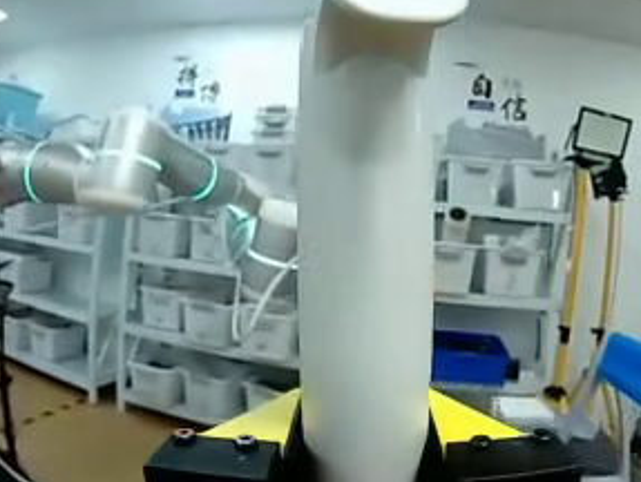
The distance between the lens and the point at (555, 126) is 2.54m.
A string stretched from the point at (18, 456) to the point at (275, 123) would measure 2.12m.
In camera coordinates, the point at (275, 123) has a depth of 2.37m.
The z-distance from the camera to the point at (496, 315) is 2.60m.
As the crow flies, the point at (159, 393) to the point at (496, 315) is 1.98m.
